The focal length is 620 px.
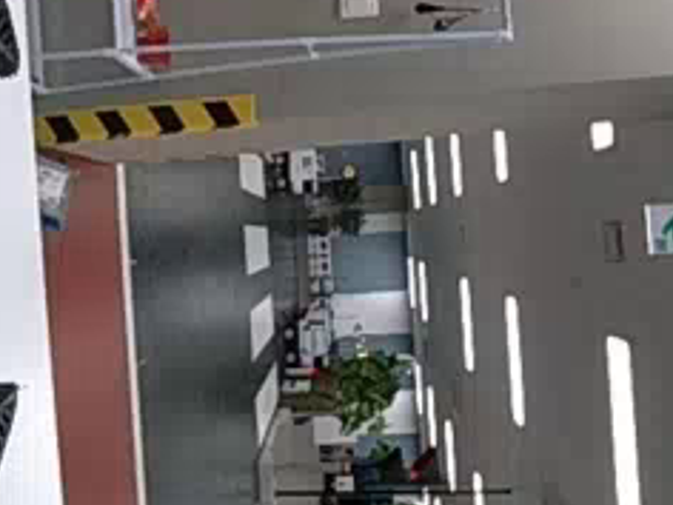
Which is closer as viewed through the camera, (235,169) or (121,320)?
(121,320)

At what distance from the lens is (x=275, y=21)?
6.536 feet

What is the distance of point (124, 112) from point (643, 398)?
328.7 cm

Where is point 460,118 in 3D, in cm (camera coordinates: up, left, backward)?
(51.0, -46.0, -238.9)

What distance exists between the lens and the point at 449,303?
27.668 ft

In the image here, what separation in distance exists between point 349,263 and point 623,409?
222.69 inches

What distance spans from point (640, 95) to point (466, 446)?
6836 millimetres

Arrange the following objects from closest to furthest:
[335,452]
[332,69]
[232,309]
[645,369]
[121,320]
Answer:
[332,69] → [121,320] → [645,369] → [232,309] → [335,452]

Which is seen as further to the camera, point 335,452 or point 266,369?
point 335,452

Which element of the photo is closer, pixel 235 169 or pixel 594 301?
pixel 594 301

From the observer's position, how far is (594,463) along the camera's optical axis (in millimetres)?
4613

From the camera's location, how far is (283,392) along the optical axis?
8654 millimetres

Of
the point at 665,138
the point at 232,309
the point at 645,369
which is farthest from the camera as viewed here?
the point at 232,309

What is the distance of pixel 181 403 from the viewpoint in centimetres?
382.2

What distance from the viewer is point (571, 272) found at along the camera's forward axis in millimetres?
4753

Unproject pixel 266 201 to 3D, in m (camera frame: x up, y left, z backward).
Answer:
(0.715, 0.989, -8.503)

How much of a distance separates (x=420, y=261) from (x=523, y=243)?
264.6cm

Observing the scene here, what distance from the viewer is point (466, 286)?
804.4 centimetres

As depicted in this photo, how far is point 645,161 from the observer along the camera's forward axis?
350.1 cm

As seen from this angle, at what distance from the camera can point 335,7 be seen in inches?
78.34

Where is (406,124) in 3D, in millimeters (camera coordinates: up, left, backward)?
(497, -261, -2414)

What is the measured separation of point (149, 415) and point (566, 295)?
3.21m

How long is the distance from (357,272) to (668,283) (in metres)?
6.09
